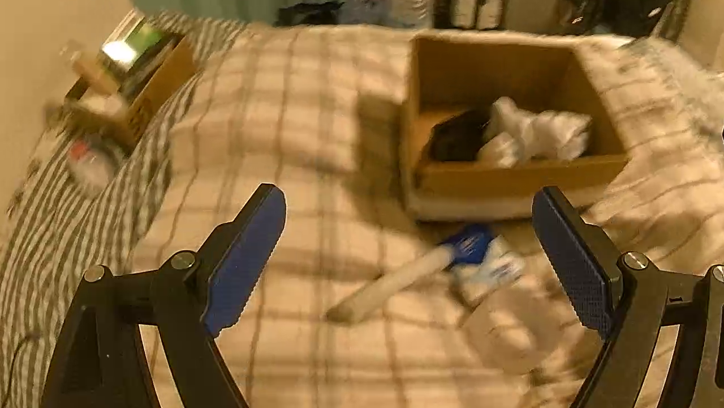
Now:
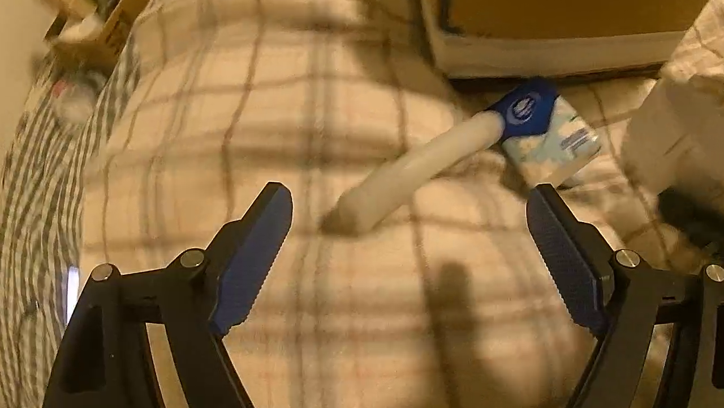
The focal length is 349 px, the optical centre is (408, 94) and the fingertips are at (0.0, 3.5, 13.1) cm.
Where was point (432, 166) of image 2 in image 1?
[400, 283]
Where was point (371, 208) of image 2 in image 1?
[360, 307]
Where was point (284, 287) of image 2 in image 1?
[305, 352]
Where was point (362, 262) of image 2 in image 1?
[354, 341]
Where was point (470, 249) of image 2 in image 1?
[422, 338]
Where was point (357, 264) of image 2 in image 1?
[350, 342]
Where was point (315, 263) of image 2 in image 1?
[325, 339]
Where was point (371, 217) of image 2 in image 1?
[360, 313]
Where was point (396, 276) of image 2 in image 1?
[374, 352]
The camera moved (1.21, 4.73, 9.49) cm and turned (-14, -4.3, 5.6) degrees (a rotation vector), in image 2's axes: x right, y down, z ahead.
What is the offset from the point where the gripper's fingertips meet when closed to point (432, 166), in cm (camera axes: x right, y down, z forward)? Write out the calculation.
In image 1: (400, 283)
Lens distortion: too large to triangulate
Depth by eye ≈ 17.7 cm
Right of the camera = (x - centre x) · depth / focal length = (432 - 408) · 17.7 / 349 = 1.2 cm
Down from the camera = (y - centre y) · depth / focal length = (166 - 94) · 17.7 / 349 = 3.7 cm
Offset = (right, down, depth) - fingertips = (1.2, 3.7, 17.7) - (0.0, 3.5, 13.1) = (1.2, 0.2, 4.6) cm
Between the fingers? no
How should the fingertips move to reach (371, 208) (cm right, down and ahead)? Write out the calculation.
In image 1: (360, 307)
Lens distortion: too large to triangulate
Depth by eye ≈ 14.5 cm
Right of the camera ≈ -1.6 cm
Down from the camera ≈ 4.9 cm
Offset = (right, down, depth) - fingertips = (-1.6, 4.9, 14.5) - (0.0, 3.5, 13.1) = (-1.6, 1.4, 1.4) cm
Between the fingers? maybe
